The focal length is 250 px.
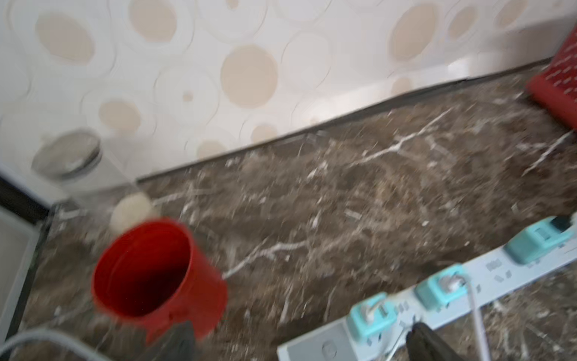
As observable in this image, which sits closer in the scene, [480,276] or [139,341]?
[480,276]

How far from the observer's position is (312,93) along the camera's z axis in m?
0.523

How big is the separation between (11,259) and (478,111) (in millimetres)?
869

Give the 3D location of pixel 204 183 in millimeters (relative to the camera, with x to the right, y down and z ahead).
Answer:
(-148, 6, 451)

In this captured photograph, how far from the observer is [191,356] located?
3.69 inches

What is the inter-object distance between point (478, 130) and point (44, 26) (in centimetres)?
67.6

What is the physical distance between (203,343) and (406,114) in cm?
50.5

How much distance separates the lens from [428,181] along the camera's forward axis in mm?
402

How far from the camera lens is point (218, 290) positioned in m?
0.300

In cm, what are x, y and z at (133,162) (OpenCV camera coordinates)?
(-29.0, -3.0, 48.5)

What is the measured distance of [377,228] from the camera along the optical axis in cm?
36.1

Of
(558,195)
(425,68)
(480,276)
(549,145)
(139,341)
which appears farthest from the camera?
(425,68)

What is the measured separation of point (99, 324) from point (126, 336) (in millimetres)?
44

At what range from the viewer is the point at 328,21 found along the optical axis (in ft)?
1.444

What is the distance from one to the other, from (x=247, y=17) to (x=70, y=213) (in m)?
0.424

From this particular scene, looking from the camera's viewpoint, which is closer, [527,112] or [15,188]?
[15,188]

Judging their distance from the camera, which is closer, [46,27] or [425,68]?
[46,27]

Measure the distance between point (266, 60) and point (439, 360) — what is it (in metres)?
0.462

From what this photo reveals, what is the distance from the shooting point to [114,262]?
10.09 inches

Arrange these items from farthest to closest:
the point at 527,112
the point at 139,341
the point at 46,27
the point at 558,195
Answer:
the point at 527,112
the point at 558,195
the point at 46,27
the point at 139,341

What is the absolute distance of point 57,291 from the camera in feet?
1.168

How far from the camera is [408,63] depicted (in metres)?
0.552

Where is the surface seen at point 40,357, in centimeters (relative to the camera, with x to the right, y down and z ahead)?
(-30.1, 20.2, 30.6)
